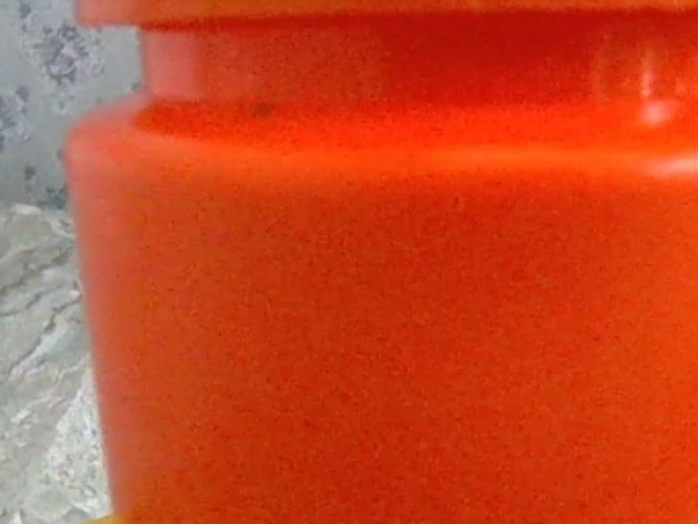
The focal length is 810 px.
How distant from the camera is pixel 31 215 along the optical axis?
1.988ft

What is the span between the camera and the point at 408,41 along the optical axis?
0.05m

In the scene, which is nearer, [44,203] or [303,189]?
[303,189]

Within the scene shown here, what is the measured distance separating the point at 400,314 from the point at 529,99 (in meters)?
0.01

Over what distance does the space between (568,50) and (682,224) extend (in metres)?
0.01

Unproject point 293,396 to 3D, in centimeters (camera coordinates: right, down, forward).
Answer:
(-0.3, 0.8, 5.0)

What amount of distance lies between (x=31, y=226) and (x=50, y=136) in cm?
11.3

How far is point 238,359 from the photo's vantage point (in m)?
0.05

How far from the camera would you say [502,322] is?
0.05 metres

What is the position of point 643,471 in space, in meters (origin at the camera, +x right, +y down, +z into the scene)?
(0.018, 0.013, 0.048)

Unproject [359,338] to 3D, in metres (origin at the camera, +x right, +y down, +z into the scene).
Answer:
(0.001, 0.004, 0.047)

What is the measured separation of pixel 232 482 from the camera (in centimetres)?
5.3

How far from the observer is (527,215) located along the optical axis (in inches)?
1.74

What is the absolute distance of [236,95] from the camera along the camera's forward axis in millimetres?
52

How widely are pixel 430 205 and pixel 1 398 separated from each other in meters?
0.42

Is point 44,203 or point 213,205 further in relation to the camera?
point 44,203

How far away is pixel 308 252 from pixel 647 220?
1.9 cm

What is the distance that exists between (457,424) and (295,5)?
0.03m

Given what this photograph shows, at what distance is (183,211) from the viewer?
1.96 inches

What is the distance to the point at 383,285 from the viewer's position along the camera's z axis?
0.05m
